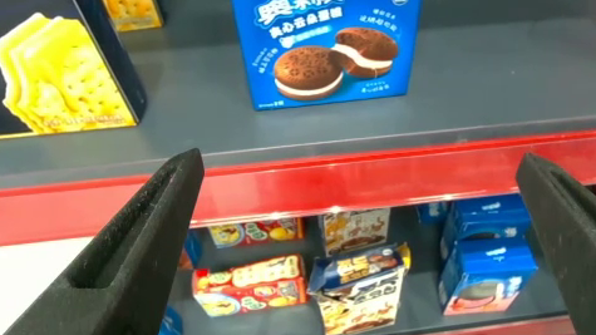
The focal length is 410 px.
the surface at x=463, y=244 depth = 0.522 m
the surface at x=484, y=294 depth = 0.532 m
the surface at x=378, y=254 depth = 0.492 m
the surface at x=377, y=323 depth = 0.559 m
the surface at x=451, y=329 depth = 0.568 m
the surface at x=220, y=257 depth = 0.661 m
